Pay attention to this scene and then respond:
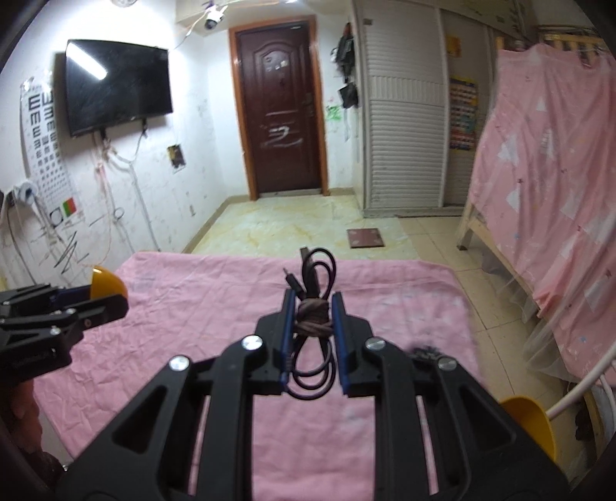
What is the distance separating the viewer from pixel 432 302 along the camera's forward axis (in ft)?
0.83

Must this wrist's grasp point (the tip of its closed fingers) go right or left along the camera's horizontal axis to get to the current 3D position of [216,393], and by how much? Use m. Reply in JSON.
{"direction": "left", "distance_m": 0.028}

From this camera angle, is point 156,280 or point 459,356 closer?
point 459,356

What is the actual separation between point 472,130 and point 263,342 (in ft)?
7.92

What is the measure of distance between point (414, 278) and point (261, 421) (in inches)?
9.53

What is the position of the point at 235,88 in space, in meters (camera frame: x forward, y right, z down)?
(2.024, -0.806, -1.635)

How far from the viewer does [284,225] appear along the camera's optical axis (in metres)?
2.12

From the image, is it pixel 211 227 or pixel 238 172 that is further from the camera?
pixel 238 172

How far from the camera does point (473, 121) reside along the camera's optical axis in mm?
1593

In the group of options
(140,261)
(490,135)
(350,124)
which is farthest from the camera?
(350,124)

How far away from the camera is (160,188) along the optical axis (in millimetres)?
1426

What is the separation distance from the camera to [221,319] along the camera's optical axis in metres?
0.26

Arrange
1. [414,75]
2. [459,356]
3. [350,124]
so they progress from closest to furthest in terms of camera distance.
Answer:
[459,356] < [414,75] < [350,124]

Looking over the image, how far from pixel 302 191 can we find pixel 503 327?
2373mm

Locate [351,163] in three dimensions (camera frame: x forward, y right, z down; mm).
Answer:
(2419, 422, -849)

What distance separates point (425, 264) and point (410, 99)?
1821 millimetres

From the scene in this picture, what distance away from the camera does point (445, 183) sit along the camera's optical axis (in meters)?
1.90

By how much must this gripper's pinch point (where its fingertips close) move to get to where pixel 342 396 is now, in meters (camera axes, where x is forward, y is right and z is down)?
(0.046, 0.026, 0.098)

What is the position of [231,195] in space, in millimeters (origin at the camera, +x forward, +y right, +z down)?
(2691, -964, -567)

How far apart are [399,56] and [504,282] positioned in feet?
5.97

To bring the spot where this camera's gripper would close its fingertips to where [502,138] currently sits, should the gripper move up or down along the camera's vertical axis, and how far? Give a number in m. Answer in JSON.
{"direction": "up", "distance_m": 0.666}

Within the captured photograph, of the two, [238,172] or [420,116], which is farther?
[238,172]

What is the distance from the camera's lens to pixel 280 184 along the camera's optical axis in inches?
105.54

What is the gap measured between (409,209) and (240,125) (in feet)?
6.32

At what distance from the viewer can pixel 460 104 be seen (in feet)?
5.01

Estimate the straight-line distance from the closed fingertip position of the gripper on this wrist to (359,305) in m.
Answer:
0.15

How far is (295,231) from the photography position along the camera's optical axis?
6.593 ft
